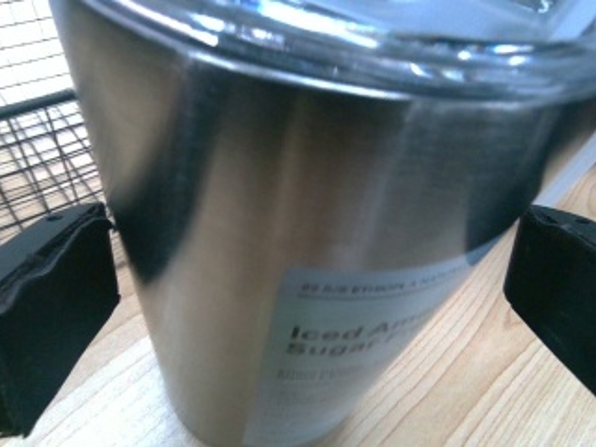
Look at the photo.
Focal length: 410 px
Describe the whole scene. A shiny metallic cup with a clear lid and a pale printed label stands on a light wood-grain surface. Two black gripper fingers reach in from the left and right edges. A black wire grid is visible behind the cup on the left.
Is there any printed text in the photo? Yes, there is printed text in the photo.
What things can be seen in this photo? metallic cup, black wire mesh, wooden surface, black gripper fingers
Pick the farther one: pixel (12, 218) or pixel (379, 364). pixel (12, 218)
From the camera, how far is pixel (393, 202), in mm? 44
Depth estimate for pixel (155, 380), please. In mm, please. 169
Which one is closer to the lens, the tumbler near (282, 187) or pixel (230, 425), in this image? tumbler near (282, 187)
